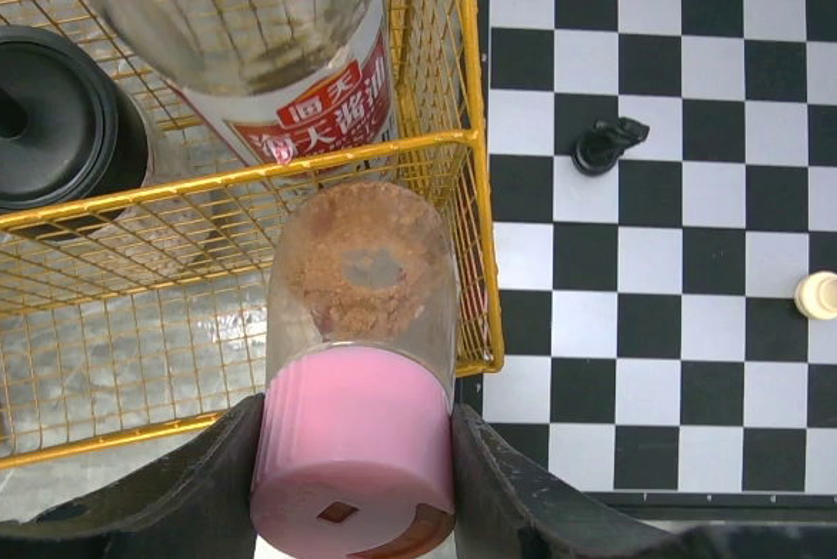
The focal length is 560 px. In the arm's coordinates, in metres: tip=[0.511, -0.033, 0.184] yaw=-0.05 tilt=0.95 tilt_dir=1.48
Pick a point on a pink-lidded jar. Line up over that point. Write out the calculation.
Pink-lidded jar: at (353, 482)
Where the gripper would land: (363, 413)
Error right in the image ≈ -0.001 m
Error up in the image ≈ -0.012 m
Image right, in the arm's axes = (cos(yaw), sin(yaw)) = (cos(-0.05), sin(-0.05)) = (0.999, -0.050)
Image up, in the arm's axes = (-sin(yaw), cos(yaw)) = (0.050, 0.999)
Move = error right × image right + error up × image up = -0.001 × (0.999, -0.050) + (-0.012) × (0.050, 0.999) = (-0.002, -0.012) m
Goal = tip + move = (0.511, -0.033) + (-0.002, -0.012) = (0.509, -0.045) m
Length of the move = √((-0.002)² + (-0.012)²) = 0.012 m
Lined up before the move (within 0.02 m)? 0.012 < 0.02, so yes
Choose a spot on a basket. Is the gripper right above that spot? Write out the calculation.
Basket: at (83, 343)
Where the gripper would land: (363, 413)
Error right in the image ≈ -0.154 m
Error up in the image ≈ 0.029 m
Image right, in the arm's axes = (cos(yaw), sin(yaw)) = (cos(-0.05), sin(-0.05)) = (0.999, -0.050)
Image up, in the arm's axes = (-sin(yaw), cos(yaw)) = (0.050, 0.999)
Move = error right × image right + error up × image up = -0.154 × (0.999, -0.050) + 0.029 × (0.050, 0.999) = (-0.152, 0.037) m
Goal = tip + move = (0.511, -0.033) + (-0.152, 0.037) = (0.359, 0.004) m
Length of the move = √((-0.152)² + 0.037²) = 0.156 m
Lined up (within 0.02 m)? 0.156 ≥ 0.02, so no
